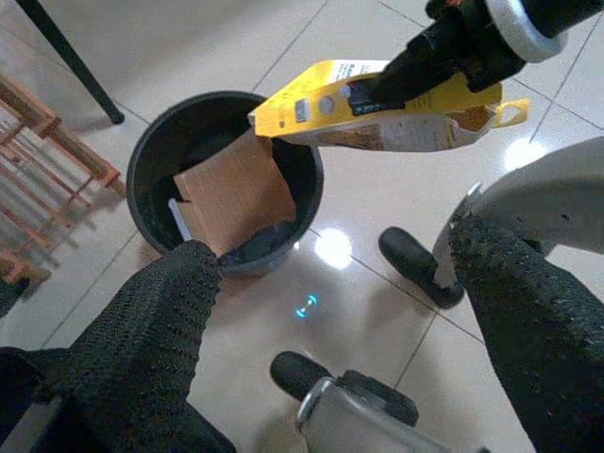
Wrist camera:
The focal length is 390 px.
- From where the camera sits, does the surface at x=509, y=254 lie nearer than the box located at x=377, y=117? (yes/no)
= yes
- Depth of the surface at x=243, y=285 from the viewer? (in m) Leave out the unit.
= 0.669
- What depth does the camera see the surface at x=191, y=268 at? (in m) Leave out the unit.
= 0.086
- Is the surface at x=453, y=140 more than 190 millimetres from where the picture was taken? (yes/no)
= yes
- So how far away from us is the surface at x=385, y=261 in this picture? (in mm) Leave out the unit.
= 690
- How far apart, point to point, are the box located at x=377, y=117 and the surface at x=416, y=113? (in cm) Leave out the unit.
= 2.8
